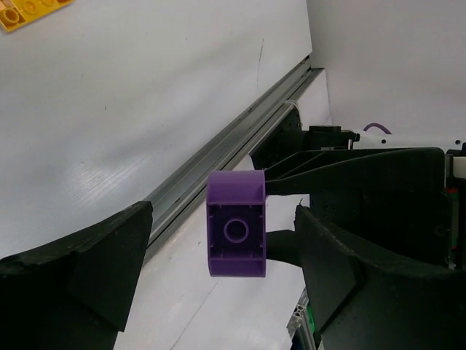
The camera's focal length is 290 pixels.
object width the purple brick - 32 millimeters
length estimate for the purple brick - 61 millimeters
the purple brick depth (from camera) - 157 millimeters
